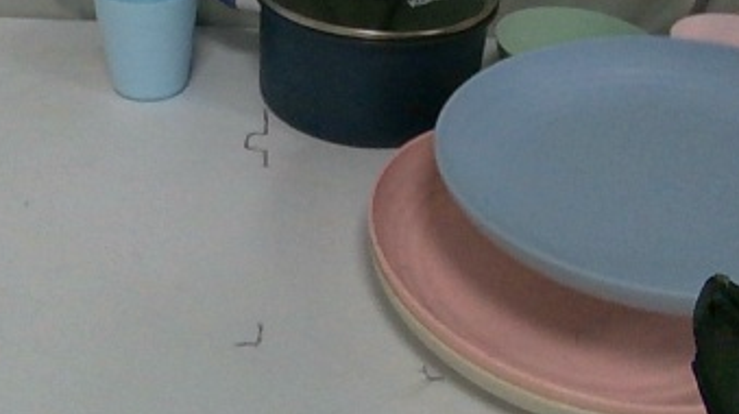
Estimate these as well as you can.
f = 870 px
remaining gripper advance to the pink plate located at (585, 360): 22 cm
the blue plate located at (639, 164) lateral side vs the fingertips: right
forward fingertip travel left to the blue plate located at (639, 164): 29 cm
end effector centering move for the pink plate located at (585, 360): right 16 cm / down 25 cm
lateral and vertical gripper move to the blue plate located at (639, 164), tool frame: right 19 cm / down 18 cm
